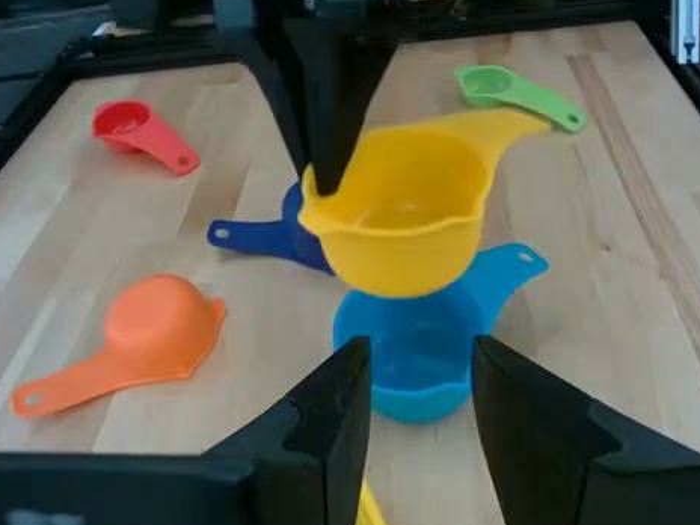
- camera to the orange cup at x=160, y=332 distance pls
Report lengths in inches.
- Approximately 12.6 in.
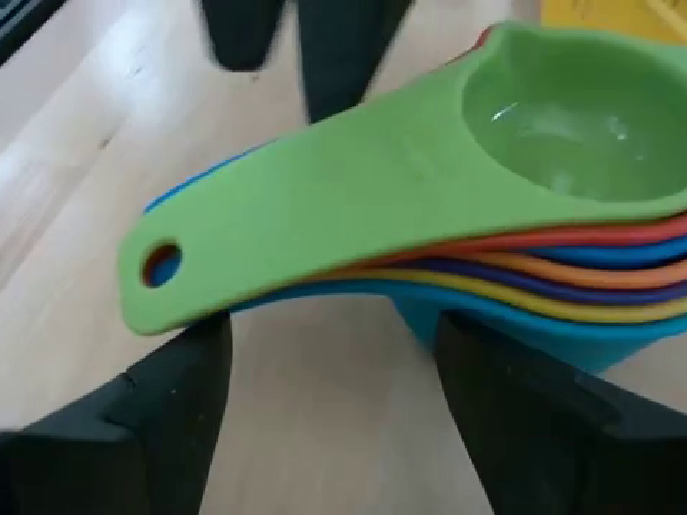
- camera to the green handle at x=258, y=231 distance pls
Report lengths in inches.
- Approximately 3.4 in.
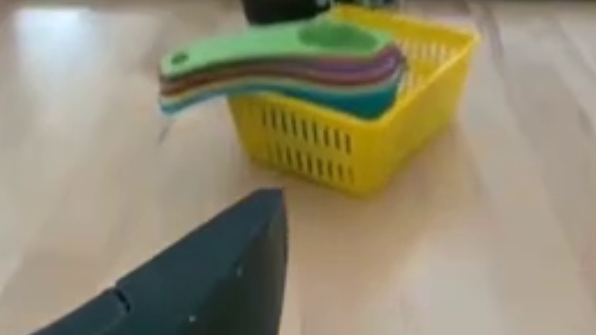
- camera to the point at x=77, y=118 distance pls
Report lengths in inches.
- Approximately 20.7 in.
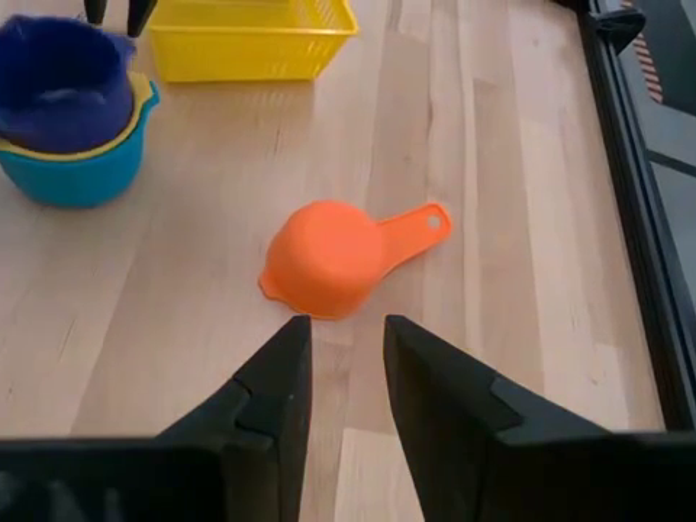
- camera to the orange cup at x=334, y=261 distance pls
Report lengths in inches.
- Approximately 10.7 in.
